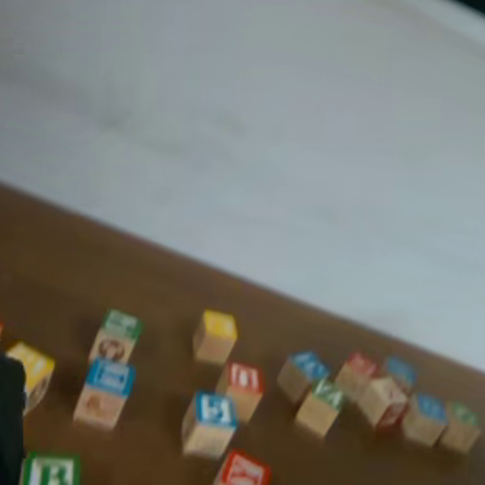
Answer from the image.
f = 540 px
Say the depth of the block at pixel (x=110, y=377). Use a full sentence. The depth at the block at pixel (x=110, y=377) is 14.9 inches.
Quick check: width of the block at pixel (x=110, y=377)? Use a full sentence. The span of the block at pixel (x=110, y=377) from edge to edge is 1.2 inches.
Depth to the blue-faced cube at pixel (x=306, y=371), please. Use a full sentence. Seen from the camera, the blue-faced cube at pixel (x=306, y=371) lies at a depth of 19.1 inches.
